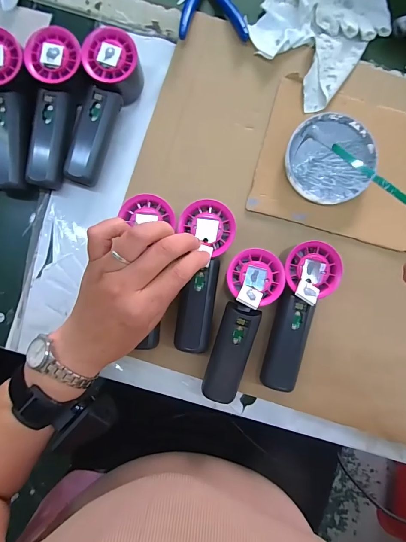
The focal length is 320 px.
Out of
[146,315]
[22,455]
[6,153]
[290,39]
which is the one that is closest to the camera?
[146,315]

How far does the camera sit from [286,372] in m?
0.330

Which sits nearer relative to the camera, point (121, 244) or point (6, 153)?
point (121, 244)

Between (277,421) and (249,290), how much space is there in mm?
163

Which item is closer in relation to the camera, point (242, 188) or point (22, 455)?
point (22, 455)

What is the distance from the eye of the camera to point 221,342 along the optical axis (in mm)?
325

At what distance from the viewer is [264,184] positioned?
37.2 centimetres

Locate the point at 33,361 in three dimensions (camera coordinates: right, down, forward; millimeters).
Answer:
(-150, 80, 282)

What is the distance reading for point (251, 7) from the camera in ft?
1.310

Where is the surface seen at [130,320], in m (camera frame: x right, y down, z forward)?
(-0.057, 0.039, 0.251)

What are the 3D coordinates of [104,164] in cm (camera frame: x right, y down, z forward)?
(-11.5, -12.4, 36.9)

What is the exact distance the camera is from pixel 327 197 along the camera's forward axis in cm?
36.9

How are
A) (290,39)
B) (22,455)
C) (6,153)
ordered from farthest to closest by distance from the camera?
1. (290,39)
2. (6,153)
3. (22,455)

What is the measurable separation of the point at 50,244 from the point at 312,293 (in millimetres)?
290

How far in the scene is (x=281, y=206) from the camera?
1.216 feet

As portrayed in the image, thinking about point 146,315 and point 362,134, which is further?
point 362,134

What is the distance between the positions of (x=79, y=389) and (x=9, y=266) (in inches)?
6.60

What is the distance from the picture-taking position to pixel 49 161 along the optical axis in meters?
0.343

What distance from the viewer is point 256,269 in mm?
321

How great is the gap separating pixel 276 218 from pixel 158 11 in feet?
0.962

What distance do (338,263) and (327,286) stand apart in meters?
0.025

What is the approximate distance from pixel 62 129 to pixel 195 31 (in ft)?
0.657

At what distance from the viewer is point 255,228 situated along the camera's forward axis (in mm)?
368
